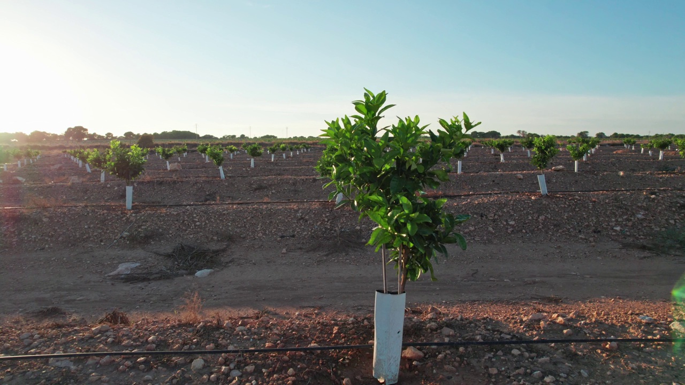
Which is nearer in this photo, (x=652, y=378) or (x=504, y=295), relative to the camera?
(x=652, y=378)

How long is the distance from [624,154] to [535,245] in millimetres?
36087

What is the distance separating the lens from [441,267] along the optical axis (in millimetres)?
9078

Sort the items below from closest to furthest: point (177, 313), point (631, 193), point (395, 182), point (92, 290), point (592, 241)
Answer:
1. point (395, 182)
2. point (177, 313)
3. point (92, 290)
4. point (592, 241)
5. point (631, 193)

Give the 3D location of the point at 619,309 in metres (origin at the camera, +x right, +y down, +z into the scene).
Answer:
(4.15, 1.75, 6.00)

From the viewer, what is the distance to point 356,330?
199 inches

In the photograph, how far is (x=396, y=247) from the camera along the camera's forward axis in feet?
11.5

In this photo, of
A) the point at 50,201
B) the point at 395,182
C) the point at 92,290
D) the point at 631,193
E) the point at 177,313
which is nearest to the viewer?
the point at 395,182

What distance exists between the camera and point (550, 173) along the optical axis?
20125 millimetres

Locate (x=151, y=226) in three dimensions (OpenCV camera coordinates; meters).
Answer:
(-5.65, 1.00, 11.80)

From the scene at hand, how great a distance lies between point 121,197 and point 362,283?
1510 centimetres

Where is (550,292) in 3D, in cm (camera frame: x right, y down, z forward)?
(385, 184, 739)

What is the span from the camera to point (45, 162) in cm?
4547

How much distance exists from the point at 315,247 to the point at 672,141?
67705mm

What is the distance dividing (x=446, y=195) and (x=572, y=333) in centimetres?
969

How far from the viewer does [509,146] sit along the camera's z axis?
152 feet

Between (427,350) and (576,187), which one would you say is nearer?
(427,350)

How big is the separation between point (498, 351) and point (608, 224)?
28.7 ft

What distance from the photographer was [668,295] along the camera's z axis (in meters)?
7.04

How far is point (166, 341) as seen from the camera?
475 centimetres

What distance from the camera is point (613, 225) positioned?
11.0m

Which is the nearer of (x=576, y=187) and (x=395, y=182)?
(x=395, y=182)

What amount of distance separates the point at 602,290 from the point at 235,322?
6558 millimetres
